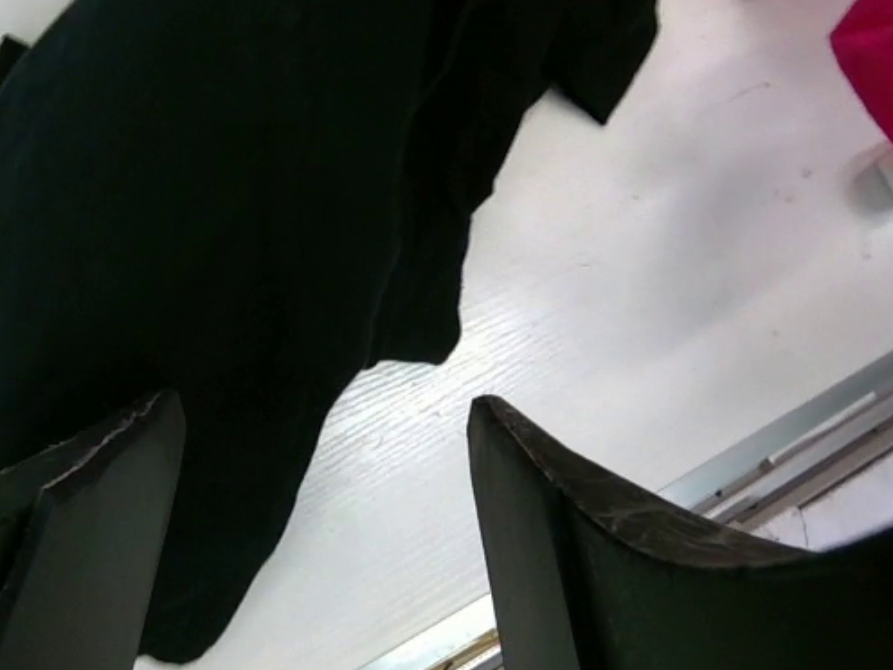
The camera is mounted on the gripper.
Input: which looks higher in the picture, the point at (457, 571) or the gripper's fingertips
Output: the gripper's fingertips
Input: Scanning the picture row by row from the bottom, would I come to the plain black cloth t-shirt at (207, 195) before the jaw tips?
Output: no
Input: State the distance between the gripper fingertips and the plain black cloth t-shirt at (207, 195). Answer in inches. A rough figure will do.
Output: 2 in
